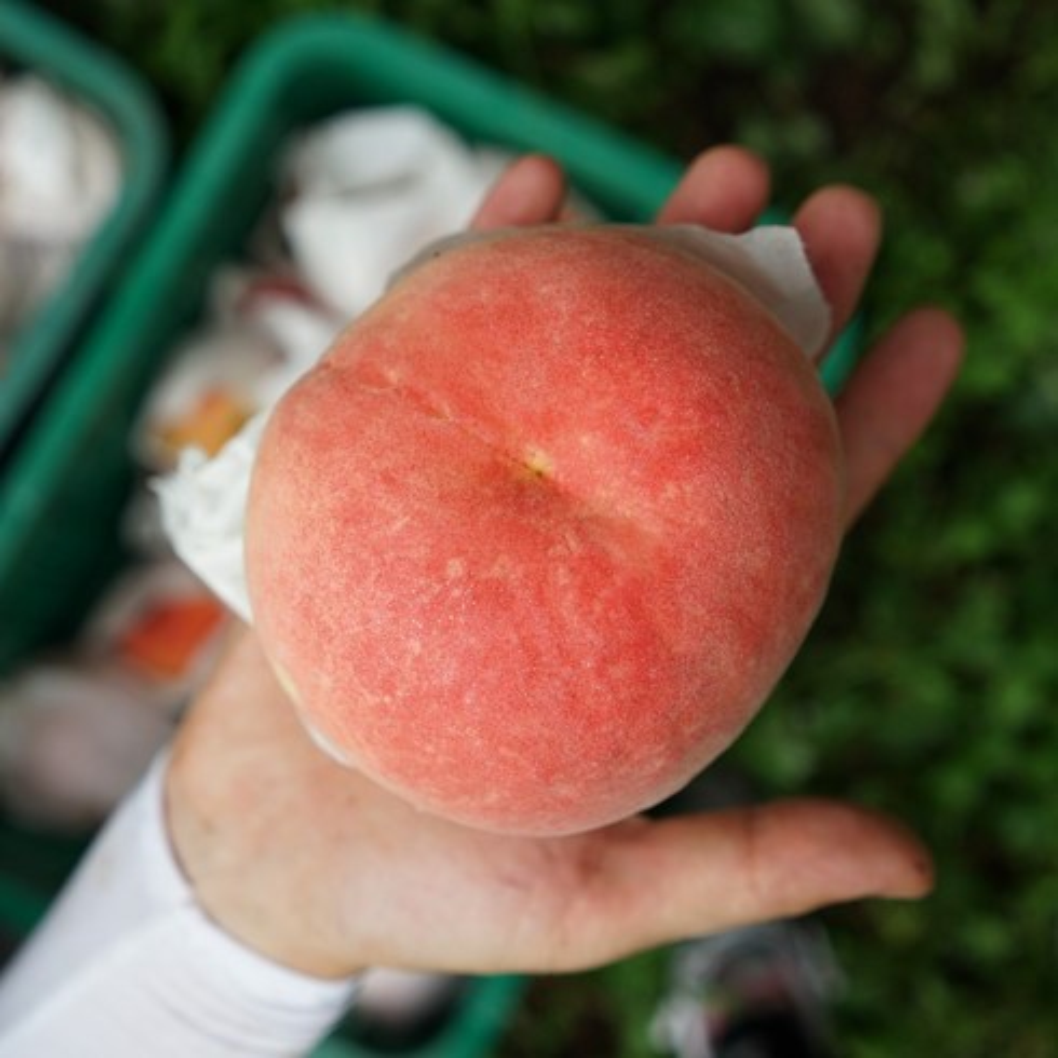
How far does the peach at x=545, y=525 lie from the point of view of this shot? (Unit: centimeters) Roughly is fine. 30
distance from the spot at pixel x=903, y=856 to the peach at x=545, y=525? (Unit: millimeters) 98
